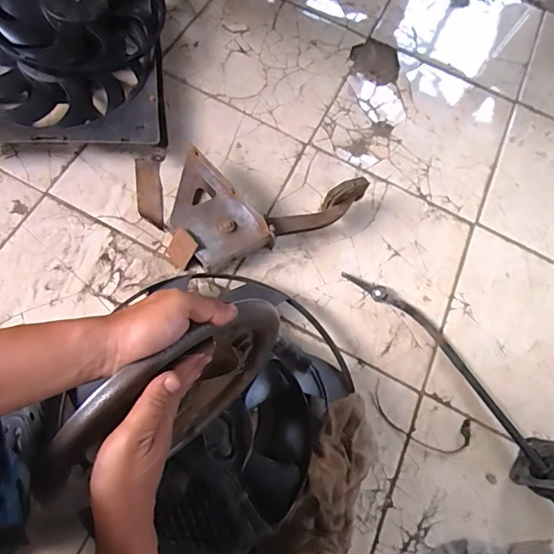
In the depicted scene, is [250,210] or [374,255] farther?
[374,255]

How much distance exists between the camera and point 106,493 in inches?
13.28

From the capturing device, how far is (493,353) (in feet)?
3.093

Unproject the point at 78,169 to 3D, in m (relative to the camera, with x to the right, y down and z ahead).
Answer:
(-0.384, -0.207, 0.859)

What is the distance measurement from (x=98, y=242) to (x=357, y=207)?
52.6 centimetres

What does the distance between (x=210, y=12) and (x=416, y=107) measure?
541 millimetres

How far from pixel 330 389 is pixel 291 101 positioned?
650 millimetres

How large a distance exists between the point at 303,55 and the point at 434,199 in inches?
18.08

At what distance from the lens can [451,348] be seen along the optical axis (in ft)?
3.035

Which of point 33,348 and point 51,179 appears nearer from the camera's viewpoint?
point 33,348

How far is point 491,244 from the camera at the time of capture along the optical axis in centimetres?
103.4

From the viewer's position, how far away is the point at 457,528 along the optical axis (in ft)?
2.672

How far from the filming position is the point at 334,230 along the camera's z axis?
965 millimetres

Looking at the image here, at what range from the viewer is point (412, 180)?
3.464 feet

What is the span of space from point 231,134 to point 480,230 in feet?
1.854

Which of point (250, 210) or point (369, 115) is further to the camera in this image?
point (369, 115)

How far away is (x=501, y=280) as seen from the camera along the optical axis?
100.9 centimetres

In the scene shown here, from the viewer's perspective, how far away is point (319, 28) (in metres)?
1.148

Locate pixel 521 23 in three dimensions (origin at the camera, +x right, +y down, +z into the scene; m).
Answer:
(0.656, -0.687, 1.313)

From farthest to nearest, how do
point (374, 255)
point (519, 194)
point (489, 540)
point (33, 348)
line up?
point (519, 194) → point (374, 255) → point (489, 540) → point (33, 348)

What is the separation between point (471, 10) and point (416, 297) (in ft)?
2.808

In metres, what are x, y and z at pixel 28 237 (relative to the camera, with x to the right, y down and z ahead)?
(-0.445, -0.072, 0.795)

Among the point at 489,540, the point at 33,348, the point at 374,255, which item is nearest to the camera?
the point at 33,348
